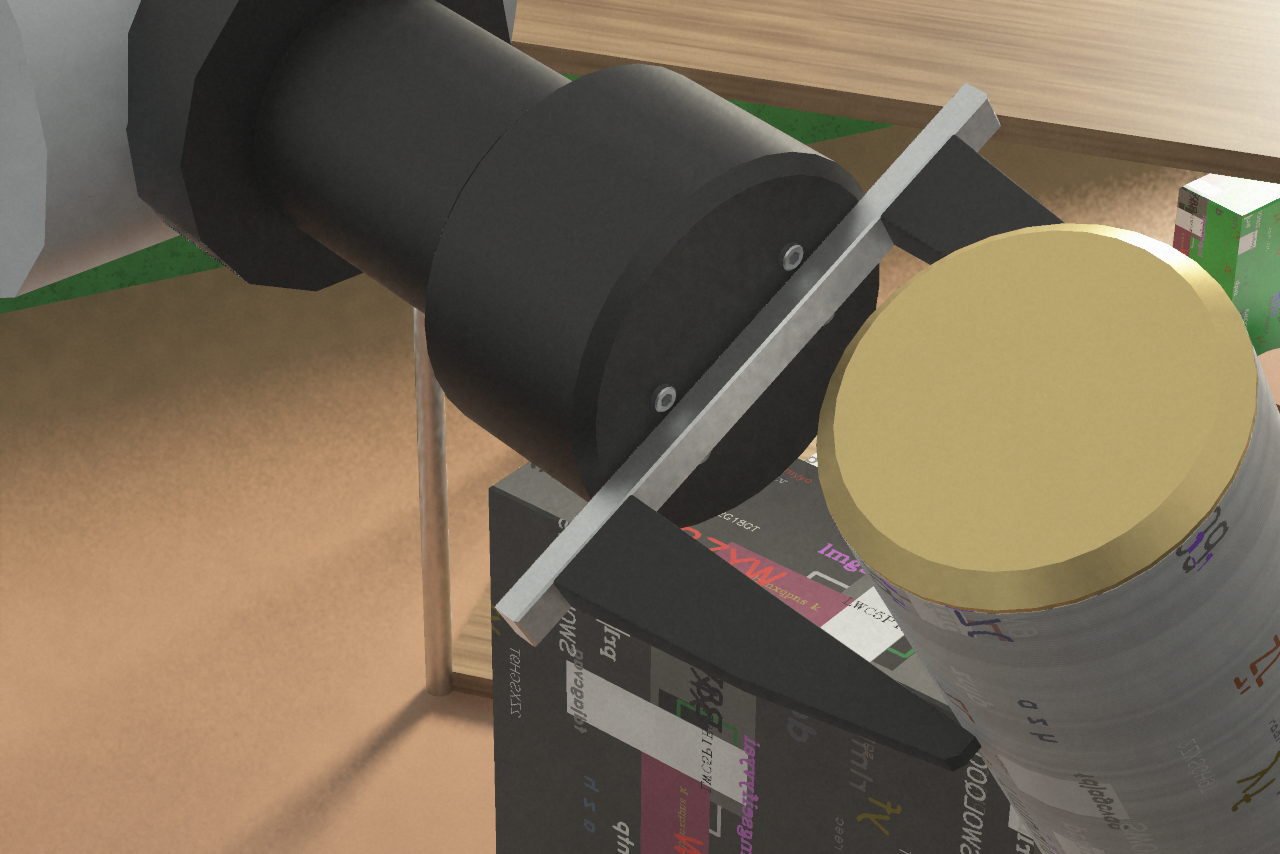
What's the depth to the spot at pixel x=450, y=677? Roughly is fine.
1044 millimeters.

How far off is the spot at pixel x=171, y=426 from the spot at pixel x=1140, y=160? Roughly is fine.
441 millimeters.

Tell which is farther away: the spot at pixel x=57, y=76 or the spot at pixel x=323, y=526.
The spot at pixel x=323, y=526.

So how far away from us is the spot at pixel x=171, y=426 in this picture? Roughly is fine.
1178 millimeters.

The spot at pixel x=87, y=273: how much farther than the spot at pixel x=1140, y=160? Roughly is fine.
380 millimeters.

Tell me the distance between the camera and the spot at pixel x=465, y=459. Roughly is fine.
1161 millimeters.

